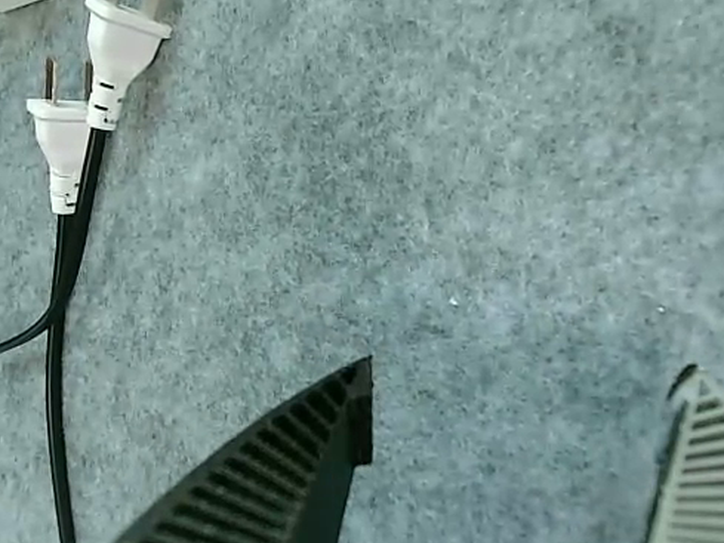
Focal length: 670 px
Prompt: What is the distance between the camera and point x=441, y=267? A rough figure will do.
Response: 0.15 m

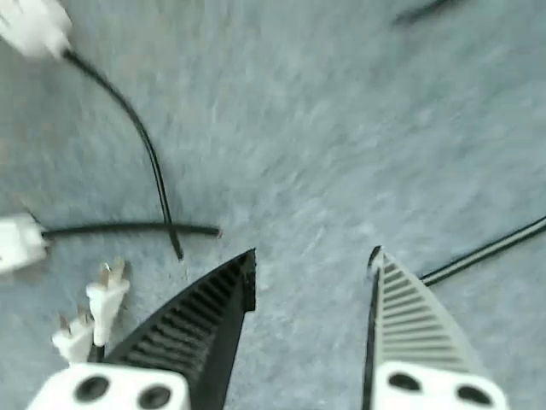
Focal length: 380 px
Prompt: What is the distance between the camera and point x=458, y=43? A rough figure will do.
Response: 0.16 m

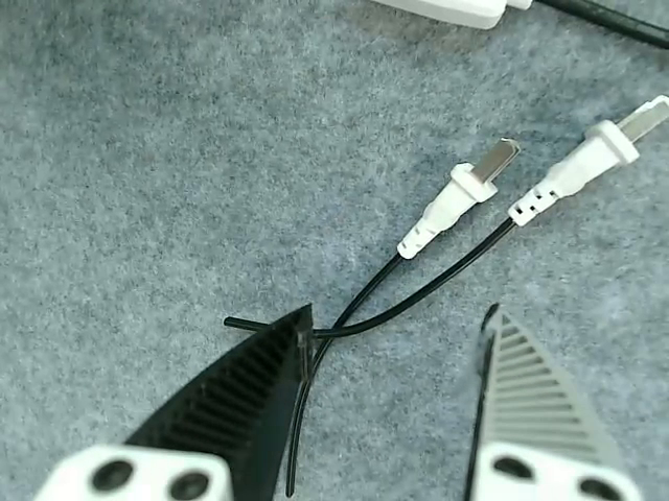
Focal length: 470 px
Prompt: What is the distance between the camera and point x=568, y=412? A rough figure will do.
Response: 0.09 m

